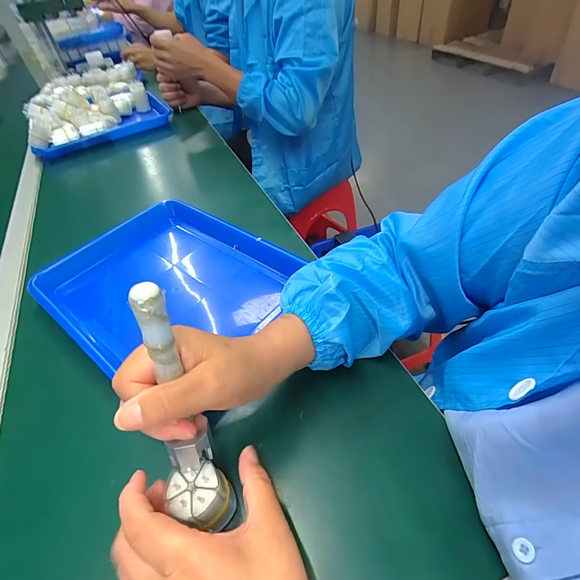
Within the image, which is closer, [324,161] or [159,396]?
[159,396]

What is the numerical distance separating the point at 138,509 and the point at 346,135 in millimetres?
1026

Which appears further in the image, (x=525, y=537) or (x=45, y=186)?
(x=45, y=186)

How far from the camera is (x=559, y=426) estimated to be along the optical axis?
0.20 metres

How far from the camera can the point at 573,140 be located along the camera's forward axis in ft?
0.68

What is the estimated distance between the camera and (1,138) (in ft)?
4.54

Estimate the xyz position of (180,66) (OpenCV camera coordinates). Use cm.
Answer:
(-25.1, -51.3, 78.8)

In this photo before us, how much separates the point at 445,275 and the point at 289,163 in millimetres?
748

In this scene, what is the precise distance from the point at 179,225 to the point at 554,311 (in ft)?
1.67

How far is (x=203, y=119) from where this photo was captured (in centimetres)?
88.8

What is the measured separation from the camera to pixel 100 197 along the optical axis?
0.88 metres

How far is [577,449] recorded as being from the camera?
200 mm

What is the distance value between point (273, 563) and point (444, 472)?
16.6cm

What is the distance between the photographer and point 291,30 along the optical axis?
2.253 ft

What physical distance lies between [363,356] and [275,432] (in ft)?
0.38

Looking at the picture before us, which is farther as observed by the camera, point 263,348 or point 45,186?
point 45,186

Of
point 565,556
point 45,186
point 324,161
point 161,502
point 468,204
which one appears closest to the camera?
point 565,556

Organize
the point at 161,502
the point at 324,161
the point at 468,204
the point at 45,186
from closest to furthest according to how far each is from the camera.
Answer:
the point at 161,502, the point at 468,204, the point at 45,186, the point at 324,161

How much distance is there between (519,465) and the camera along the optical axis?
0.725ft

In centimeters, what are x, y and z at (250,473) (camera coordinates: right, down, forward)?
(-2.7, 12.7, 23.8)

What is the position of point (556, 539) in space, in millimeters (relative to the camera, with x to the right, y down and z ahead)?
(156, 146, 201)

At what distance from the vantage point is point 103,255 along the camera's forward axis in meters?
0.51

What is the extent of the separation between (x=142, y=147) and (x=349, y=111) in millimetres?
600
